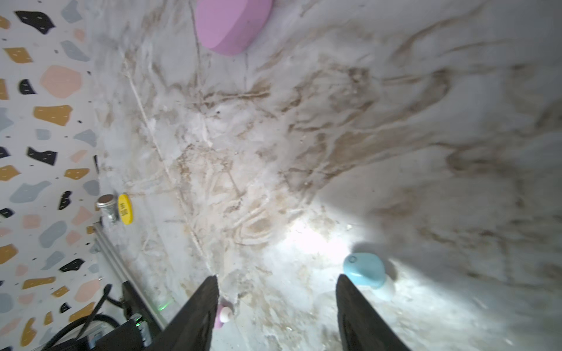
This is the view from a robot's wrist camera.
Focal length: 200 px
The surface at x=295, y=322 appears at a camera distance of 15cm.
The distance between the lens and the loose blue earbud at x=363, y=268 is 11cm.
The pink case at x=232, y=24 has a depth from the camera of 12cm.
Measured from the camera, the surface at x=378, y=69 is 10cm away.
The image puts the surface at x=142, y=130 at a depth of 27cm.
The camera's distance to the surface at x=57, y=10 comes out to 36cm.
